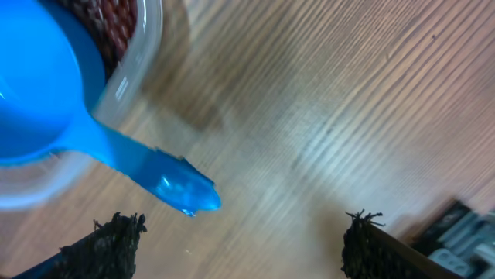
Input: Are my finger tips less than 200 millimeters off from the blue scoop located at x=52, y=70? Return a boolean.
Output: True
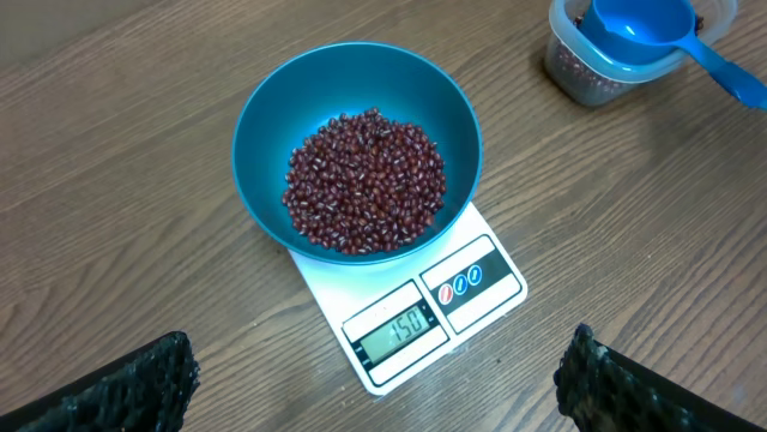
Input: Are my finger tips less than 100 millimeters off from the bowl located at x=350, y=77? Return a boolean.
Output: False
